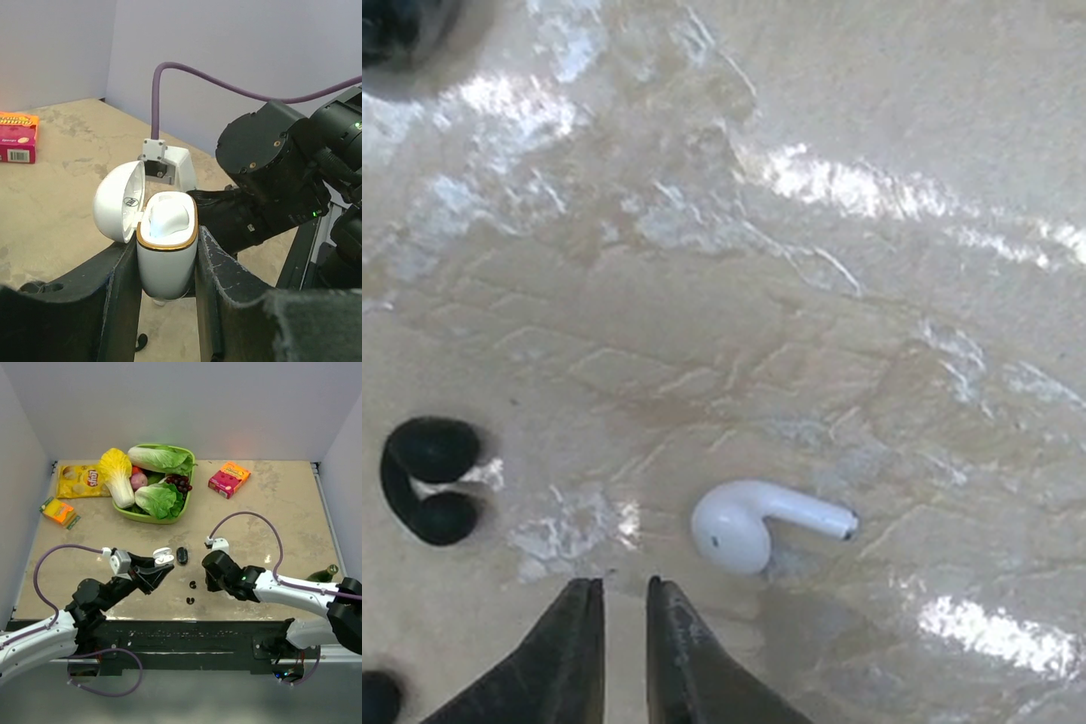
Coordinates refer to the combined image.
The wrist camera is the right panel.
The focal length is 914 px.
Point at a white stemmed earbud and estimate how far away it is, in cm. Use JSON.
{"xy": [765, 523], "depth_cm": 18.4}
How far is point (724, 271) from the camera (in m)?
0.18
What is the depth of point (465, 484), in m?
0.19
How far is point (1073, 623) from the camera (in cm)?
17.8
